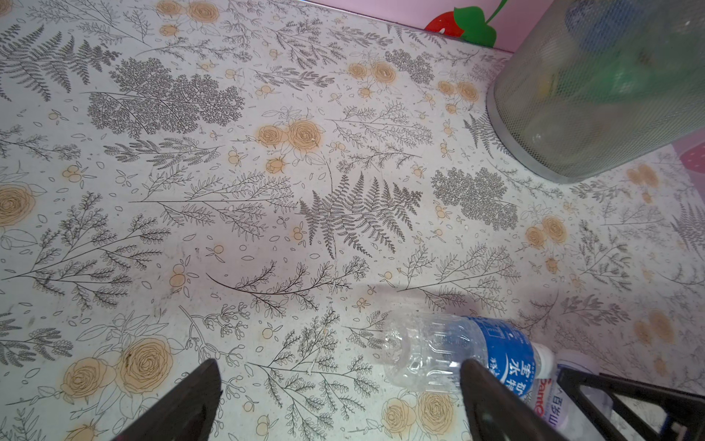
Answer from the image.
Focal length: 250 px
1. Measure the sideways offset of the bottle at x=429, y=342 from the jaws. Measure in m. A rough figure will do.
0.07 m to the right or so.
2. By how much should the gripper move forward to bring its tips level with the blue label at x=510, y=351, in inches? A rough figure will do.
Something like 3 in.
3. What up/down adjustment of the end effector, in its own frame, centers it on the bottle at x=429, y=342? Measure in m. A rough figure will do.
The TCP, moving up or down in the gripper frame to center on the bottle at x=429, y=342, needs to go 0.08 m down.
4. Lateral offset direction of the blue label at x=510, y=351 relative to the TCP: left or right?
Should be right.
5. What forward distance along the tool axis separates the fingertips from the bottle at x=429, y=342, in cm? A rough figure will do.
8 cm along the approach axis.
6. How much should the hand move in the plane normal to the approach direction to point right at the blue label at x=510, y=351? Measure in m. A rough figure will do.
Shift 0.14 m to the right and 0.09 m down.
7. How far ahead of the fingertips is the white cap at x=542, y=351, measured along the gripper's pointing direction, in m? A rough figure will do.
Approx. 0.09 m.
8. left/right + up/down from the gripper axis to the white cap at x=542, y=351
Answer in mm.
Aligning the claw with the white cap at x=542, y=351 in the gripper's frame takes 185 mm to the right and 111 mm down.
